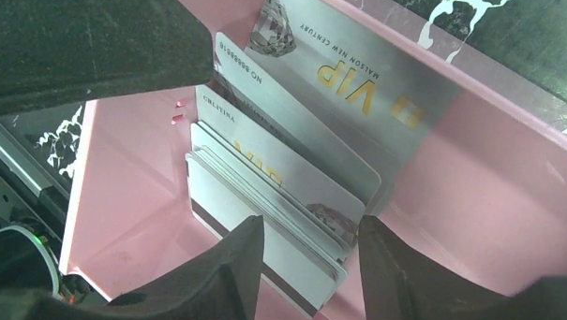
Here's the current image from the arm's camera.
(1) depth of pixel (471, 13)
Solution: Approx. 137mm.
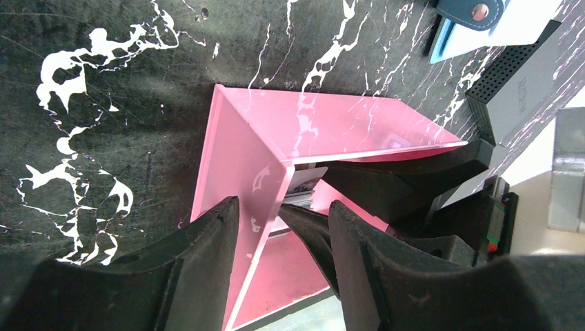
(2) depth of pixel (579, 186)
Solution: Approx. 105mm.
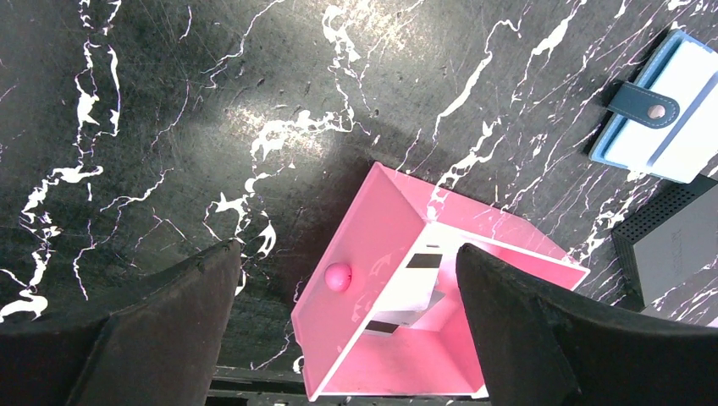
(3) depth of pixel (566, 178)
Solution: Approx. 316mm.
